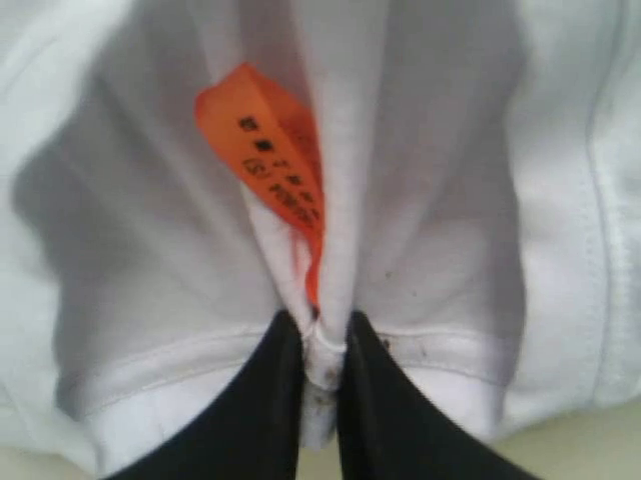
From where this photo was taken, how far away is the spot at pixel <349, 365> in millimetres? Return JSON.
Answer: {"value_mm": 93}
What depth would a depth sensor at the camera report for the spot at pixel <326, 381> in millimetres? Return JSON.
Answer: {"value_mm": 99}
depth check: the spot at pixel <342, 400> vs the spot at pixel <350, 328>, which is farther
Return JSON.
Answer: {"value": "spot at pixel <350, 328>"}
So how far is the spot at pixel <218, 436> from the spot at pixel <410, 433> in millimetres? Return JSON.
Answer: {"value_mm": 26}
